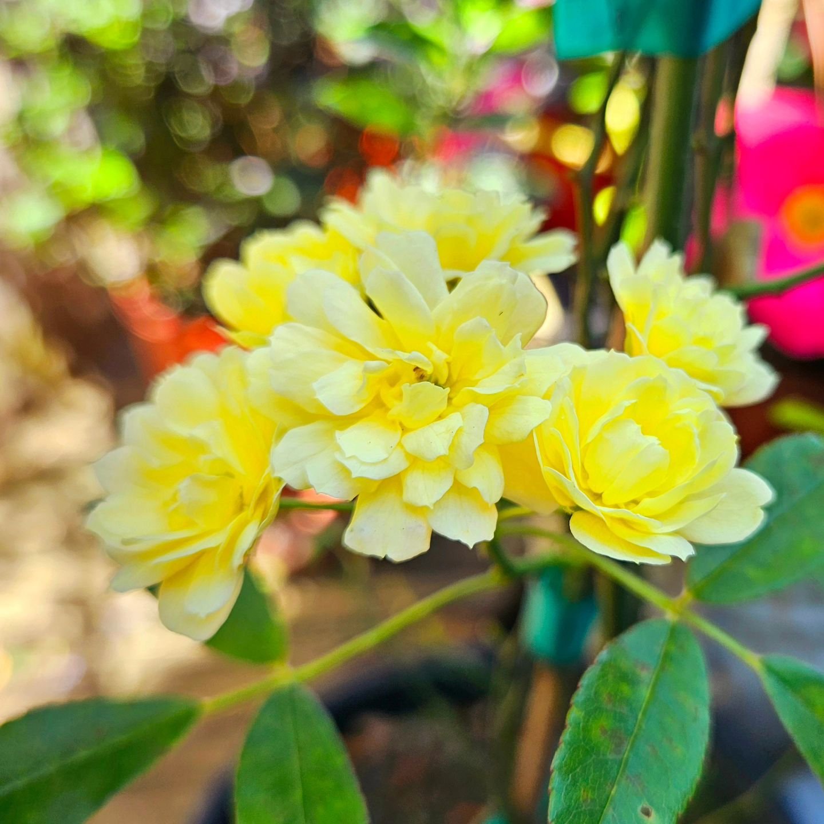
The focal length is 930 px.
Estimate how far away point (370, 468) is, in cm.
8.0
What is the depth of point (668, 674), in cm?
9.3
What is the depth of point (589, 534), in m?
0.08
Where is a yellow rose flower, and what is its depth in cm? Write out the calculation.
Location: (409, 393)
Edge pixels: (387, 556), (427, 235)
Apparent size = sqrt((427 - 387)^2 + (556 - 235)^2) = 323 px
Physical size: about 2.9 cm
Depth = focal length * physical size / apparent size = 930 * 2.9 / 323 = 8.3 cm
